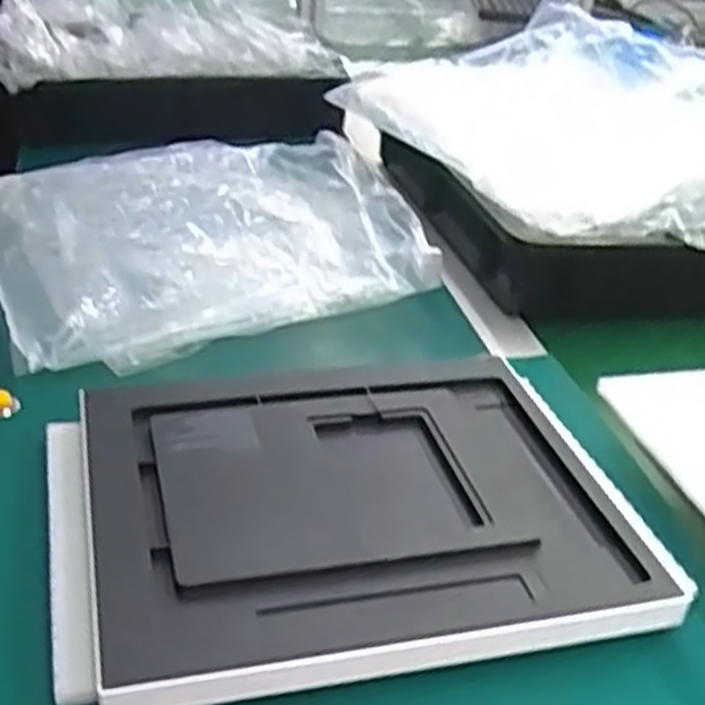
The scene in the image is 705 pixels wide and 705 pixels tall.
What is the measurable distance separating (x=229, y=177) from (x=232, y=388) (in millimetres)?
399

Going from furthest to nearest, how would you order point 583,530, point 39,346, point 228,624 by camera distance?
point 39,346, point 583,530, point 228,624

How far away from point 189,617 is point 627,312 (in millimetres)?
530

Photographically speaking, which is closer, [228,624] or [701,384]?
[228,624]

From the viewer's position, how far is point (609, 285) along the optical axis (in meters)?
0.806

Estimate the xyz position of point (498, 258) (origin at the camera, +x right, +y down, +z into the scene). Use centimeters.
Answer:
(12.5, -8.0, 80.7)

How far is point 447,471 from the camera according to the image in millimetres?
578

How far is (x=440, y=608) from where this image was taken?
48.7 centimetres

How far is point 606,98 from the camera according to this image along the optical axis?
3.713 ft

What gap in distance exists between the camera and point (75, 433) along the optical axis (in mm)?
597

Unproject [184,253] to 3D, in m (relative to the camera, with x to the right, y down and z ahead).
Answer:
(-0.142, -0.084, 0.788)

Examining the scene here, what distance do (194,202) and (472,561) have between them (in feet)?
1.725

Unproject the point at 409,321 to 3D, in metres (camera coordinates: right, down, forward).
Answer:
(0.047, -0.026, 0.780)

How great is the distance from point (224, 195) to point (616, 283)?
1.228ft

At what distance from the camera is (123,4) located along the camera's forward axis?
123.7 cm

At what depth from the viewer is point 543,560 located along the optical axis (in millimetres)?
514

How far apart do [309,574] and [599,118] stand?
86.7 cm

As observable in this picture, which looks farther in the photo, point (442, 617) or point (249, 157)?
point (249, 157)

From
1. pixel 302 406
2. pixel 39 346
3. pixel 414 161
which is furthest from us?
pixel 414 161

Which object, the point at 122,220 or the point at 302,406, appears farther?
the point at 122,220

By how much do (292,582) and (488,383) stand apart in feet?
0.790

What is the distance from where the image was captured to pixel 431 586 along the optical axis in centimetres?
49.5

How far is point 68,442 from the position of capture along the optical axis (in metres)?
0.587
